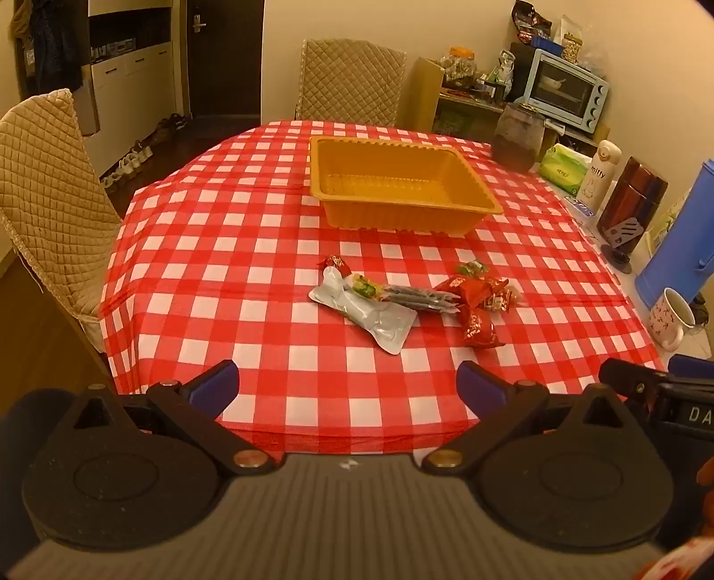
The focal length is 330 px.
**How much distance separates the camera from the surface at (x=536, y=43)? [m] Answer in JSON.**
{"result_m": 0.978}

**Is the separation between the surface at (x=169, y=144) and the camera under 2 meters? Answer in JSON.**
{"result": false}

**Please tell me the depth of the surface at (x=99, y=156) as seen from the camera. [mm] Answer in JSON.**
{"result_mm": 1722}

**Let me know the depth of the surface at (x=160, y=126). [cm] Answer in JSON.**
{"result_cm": 239.4}

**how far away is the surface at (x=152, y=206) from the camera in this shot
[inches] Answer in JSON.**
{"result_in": 18.6}

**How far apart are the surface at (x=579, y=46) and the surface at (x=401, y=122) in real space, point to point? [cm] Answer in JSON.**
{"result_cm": 101.0}

